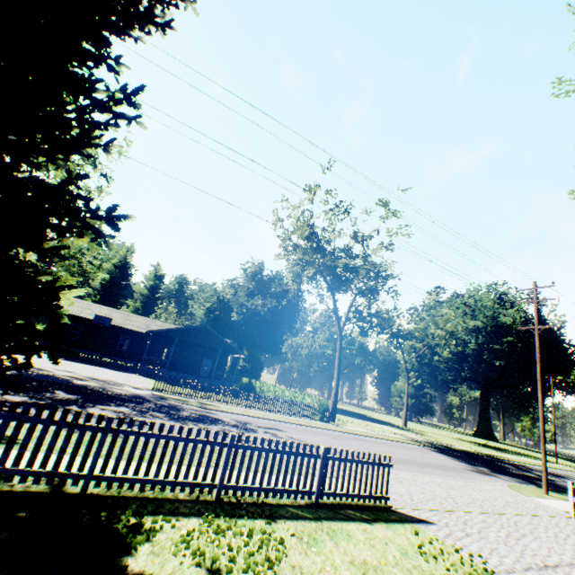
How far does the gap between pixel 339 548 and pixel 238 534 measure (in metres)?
1.90

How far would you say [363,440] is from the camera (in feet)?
65.1

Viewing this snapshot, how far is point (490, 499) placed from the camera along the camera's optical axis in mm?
11305

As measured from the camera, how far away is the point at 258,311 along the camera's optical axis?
4728 cm

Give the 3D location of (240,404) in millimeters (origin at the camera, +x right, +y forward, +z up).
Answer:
(-3653, 22266, -9080)

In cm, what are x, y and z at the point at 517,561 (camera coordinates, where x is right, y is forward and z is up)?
(516, 644, -615)

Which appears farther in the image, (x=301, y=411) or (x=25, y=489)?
(x=301, y=411)

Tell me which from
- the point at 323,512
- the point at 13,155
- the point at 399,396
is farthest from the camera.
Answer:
the point at 399,396

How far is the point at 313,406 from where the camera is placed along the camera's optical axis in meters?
25.0

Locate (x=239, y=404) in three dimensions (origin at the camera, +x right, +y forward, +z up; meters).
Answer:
(-3.72, 22.23, -9.07)

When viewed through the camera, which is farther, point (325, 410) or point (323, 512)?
point (325, 410)

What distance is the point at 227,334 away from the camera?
53.0m

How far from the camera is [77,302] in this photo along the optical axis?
35.2 meters

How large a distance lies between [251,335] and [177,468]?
1765 inches

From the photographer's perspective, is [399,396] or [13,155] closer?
[13,155]

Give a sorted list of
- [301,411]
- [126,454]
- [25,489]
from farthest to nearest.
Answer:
[301,411] > [126,454] > [25,489]

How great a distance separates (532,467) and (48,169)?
41.6 m

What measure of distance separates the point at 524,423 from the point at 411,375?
114 feet

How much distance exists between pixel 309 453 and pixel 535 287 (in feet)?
63.5

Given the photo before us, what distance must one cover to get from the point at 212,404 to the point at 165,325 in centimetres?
2278

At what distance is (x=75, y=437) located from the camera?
7.55 meters

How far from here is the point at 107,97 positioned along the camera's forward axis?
566cm

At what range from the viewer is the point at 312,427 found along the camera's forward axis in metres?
20.7
